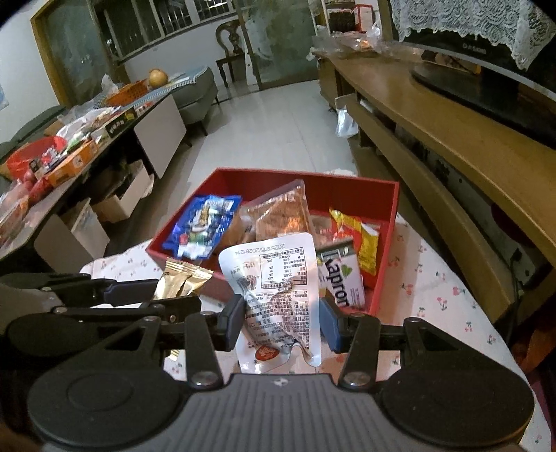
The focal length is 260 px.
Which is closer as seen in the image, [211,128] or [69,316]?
[69,316]

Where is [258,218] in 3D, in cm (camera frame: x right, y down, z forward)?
(-2.8, -2.9, 31.8)

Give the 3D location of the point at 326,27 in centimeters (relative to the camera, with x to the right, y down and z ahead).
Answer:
(28.3, -134.6, 119.7)

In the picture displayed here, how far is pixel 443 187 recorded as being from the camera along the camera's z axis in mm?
311

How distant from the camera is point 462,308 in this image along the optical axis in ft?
0.77

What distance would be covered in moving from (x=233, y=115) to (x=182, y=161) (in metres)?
0.69

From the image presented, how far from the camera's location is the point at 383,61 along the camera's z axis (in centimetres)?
68.3

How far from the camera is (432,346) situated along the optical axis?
0.07m

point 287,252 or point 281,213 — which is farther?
point 281,213

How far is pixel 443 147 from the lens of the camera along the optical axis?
0.824 ft

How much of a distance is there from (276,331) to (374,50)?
3.410ft

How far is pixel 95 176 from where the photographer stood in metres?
0.74

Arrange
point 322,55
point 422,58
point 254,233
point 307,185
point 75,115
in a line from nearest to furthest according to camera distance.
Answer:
point 254,233 → point 307,185 → point 422,58 → point 322,55 → point 75,115

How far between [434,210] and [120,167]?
3.477ft

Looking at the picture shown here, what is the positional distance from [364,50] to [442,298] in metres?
0.96

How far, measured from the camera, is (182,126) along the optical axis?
53.38 inches

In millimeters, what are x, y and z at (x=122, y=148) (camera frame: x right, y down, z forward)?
(-655, -386, 878)

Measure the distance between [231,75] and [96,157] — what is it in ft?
9.70

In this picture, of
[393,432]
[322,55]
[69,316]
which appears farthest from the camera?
[322,55]

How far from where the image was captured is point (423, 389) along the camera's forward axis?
4.7 centimetres

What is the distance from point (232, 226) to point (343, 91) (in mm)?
1001

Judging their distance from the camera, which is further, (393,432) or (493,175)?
(493,175)

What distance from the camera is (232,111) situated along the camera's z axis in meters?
1.88
